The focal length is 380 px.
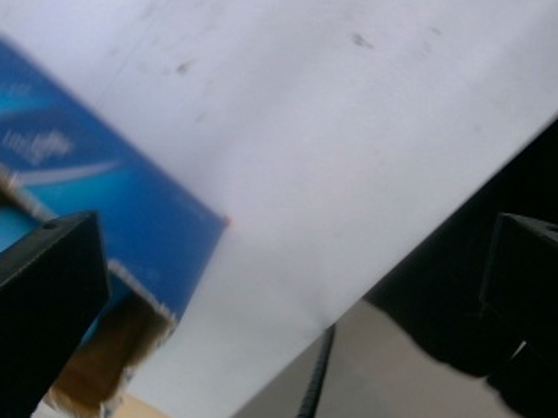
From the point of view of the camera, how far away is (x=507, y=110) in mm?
326

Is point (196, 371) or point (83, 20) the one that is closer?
point (83, 20)

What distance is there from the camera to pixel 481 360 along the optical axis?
1.716 feet

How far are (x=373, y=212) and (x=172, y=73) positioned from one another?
0.211 m

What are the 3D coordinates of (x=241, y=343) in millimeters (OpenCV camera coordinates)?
(-39, 137, 388)

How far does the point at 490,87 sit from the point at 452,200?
0.097m

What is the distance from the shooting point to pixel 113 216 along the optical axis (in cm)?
22.0

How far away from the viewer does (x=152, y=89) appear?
31.7 centimetres

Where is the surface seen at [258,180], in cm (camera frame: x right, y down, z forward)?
(-1.9, -2.5, 34.0)

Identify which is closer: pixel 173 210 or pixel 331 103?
pixel 173 210

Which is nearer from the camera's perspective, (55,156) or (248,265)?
(55,156)

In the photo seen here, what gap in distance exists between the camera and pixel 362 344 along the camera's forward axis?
3.407 feet

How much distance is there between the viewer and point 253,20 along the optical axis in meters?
0.303

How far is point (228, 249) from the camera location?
0.358 meters

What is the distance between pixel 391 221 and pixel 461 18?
17.1 centimetres

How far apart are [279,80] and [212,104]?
0.195 ft

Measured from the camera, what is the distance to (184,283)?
22.2cm

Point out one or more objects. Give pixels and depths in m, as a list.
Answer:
- box (101, 175): 0.246 m
